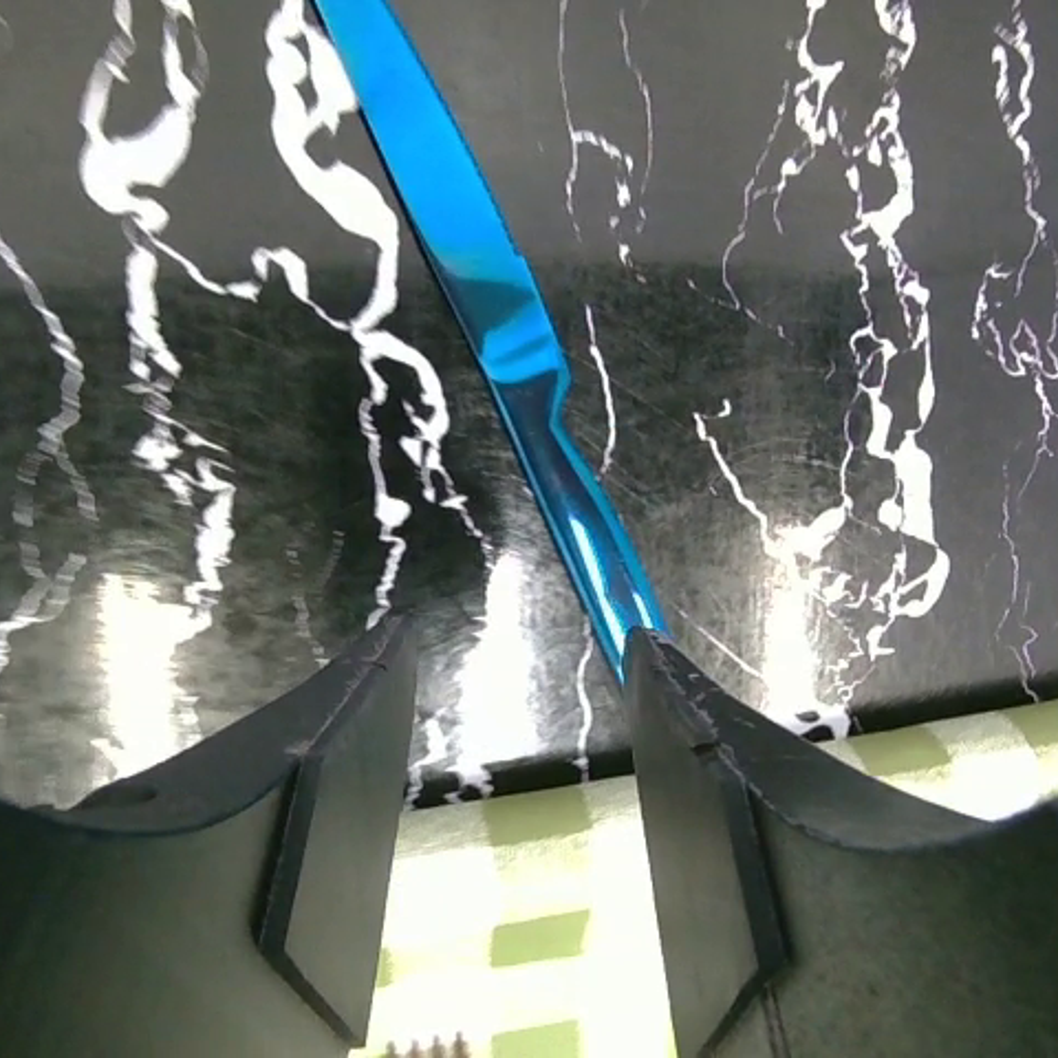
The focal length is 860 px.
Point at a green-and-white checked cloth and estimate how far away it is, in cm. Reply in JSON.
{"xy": [519, 953], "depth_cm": 22.2}
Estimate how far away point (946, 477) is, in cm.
23.8
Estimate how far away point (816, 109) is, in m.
0.214
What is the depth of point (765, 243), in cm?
21.6
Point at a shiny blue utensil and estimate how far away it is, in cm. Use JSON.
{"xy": [486, 276], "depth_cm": 19.9}
